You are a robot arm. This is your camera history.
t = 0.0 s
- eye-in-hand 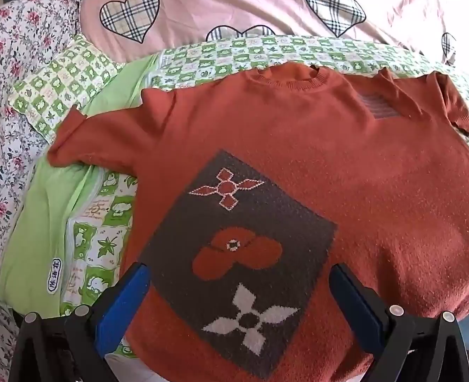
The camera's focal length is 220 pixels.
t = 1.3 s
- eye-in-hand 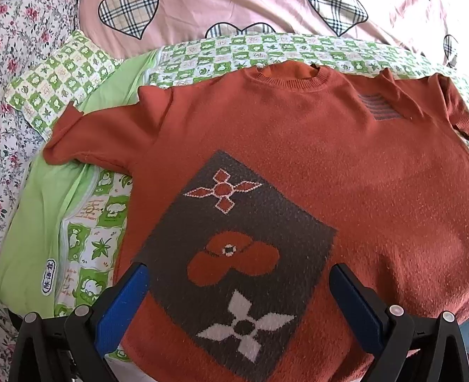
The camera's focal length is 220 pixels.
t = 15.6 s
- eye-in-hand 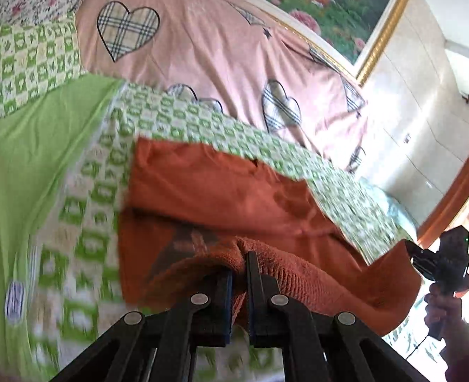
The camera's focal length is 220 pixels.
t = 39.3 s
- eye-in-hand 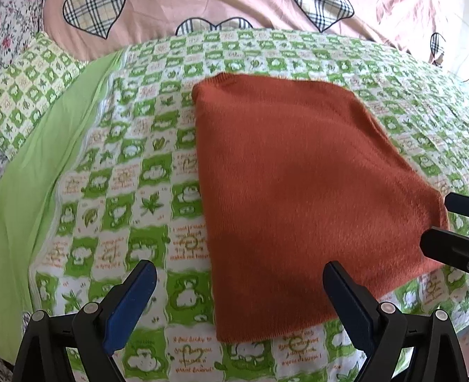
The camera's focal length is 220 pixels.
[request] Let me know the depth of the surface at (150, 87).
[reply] ~34.7 cm
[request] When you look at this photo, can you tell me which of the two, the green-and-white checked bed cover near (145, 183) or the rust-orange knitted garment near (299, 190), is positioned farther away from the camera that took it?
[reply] the green-and-white checked bed cover
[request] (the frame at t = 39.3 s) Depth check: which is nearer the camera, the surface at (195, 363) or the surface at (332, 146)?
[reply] the surface at (195, 363)
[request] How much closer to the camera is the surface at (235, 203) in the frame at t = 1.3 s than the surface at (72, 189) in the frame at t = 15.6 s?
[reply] 4.5 cm
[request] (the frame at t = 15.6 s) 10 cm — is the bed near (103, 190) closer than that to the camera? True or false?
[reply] false
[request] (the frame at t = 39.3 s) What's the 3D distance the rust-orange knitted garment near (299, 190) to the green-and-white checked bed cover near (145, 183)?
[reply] ~16.3 cm
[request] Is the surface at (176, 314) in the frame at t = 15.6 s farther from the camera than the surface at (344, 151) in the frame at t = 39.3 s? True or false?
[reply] false
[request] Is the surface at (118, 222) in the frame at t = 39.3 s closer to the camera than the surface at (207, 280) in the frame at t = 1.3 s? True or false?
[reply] false
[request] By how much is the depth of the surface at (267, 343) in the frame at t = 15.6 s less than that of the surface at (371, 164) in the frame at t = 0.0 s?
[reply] 15.7 cm
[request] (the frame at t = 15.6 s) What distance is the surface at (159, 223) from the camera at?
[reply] ~28.7 cm
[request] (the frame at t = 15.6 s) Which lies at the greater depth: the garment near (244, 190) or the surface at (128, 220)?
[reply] the garment near (244, 190)
